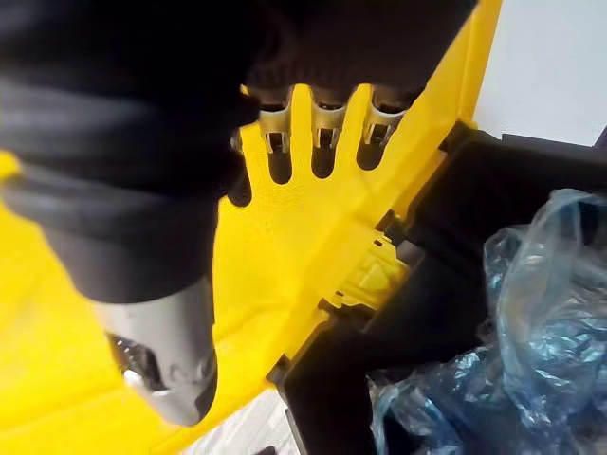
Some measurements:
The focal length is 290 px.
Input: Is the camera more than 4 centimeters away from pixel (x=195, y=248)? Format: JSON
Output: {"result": true}
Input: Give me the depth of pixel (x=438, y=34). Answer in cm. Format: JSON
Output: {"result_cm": 6.4}
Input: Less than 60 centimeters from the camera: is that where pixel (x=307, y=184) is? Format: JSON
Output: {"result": true}
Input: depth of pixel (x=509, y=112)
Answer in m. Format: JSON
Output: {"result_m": 0.351}
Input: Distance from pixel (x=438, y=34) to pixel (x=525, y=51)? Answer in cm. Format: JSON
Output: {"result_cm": 39.1}
